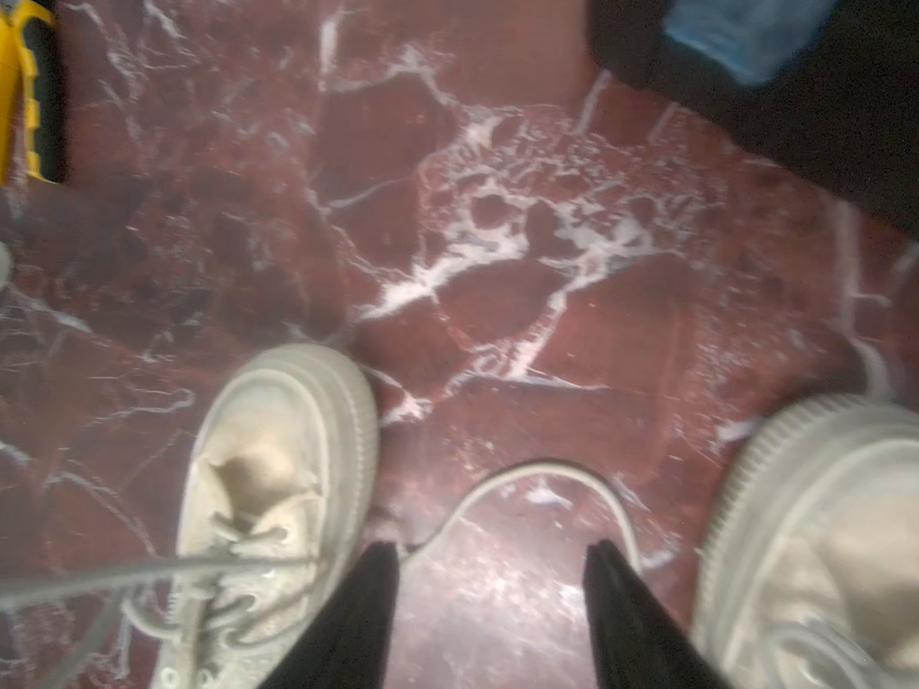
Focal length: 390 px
**Question:** In a coordinate system for this image where y increases upward, would the marble at pixel (377, 178) get a lower y value than the shoe at pixel (277, 489)?
**Answer:** no

**Question:** From the camera's view, which way should the gripper move to reach the marble at pixel (377, 178): left or right?
**Answer:** left

**Question:** If the robot must leave behind whichever item appears nearer the top of the photo, which of the shoe at pixel (277, 489) or the marble at pixel (377, 178) does it take?
**Answer:** the shoe

